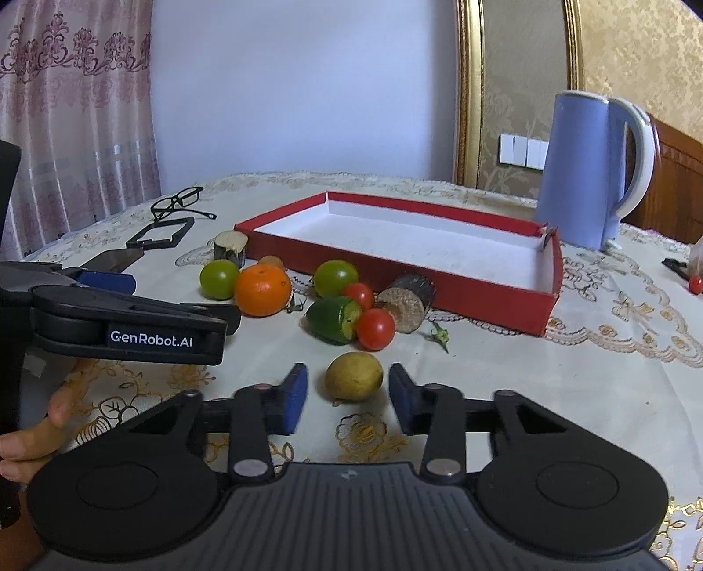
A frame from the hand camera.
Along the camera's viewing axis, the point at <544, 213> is 17 inches out.
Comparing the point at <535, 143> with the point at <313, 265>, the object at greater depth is the point at <535, 143>.
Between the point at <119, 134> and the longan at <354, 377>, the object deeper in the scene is the point at <119, 134>.
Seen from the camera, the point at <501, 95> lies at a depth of 30 inches.
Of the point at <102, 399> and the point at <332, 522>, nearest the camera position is the point at <332, 522>.
